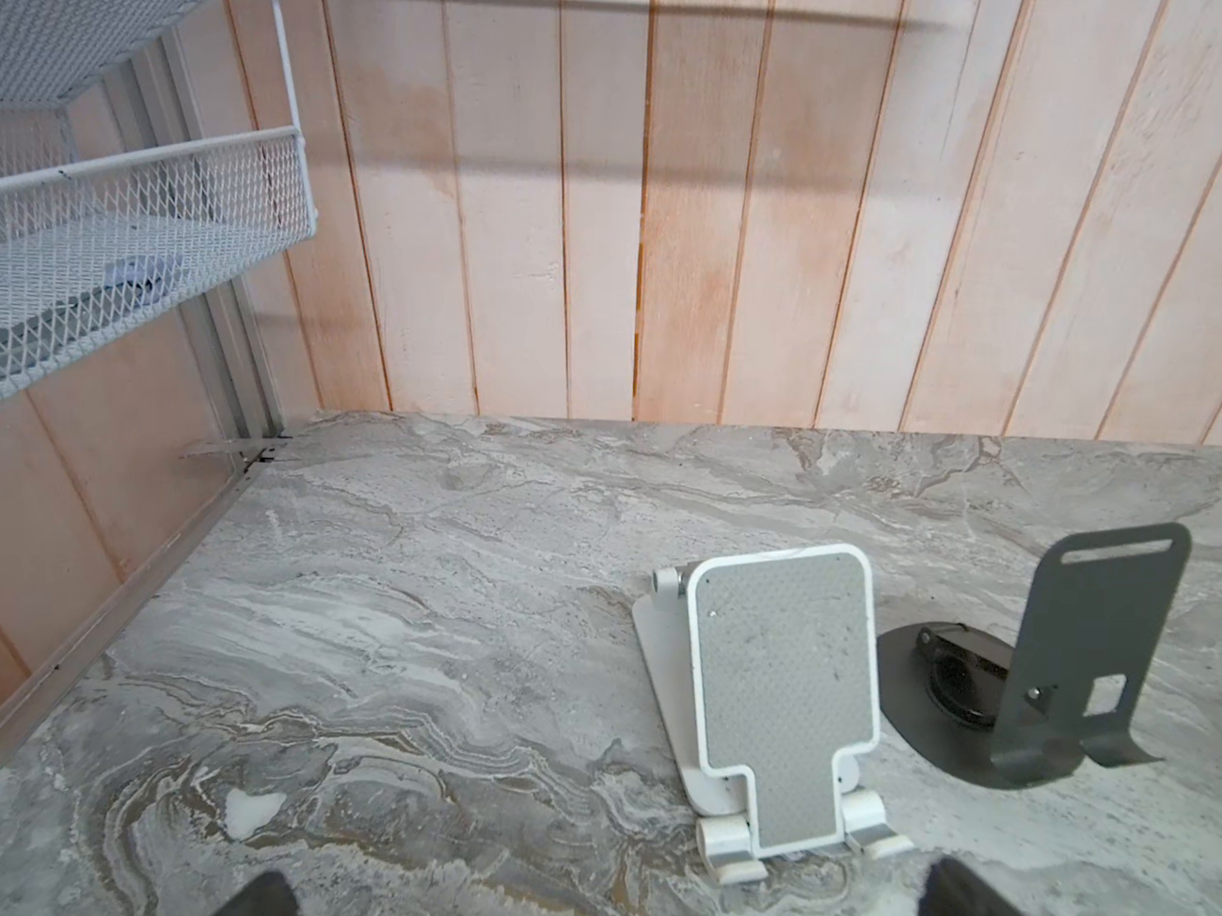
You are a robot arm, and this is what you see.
**Question:** Is the white stand at (785, 701)'s width under 120 mm?
**Answer:** Yes.

**Question:** Report the point-to-point distance between the white stand at (785, 701) and the black stand at (1091, 652). Use mm. A rough figure will do. Just the number.
**Answer:** 107

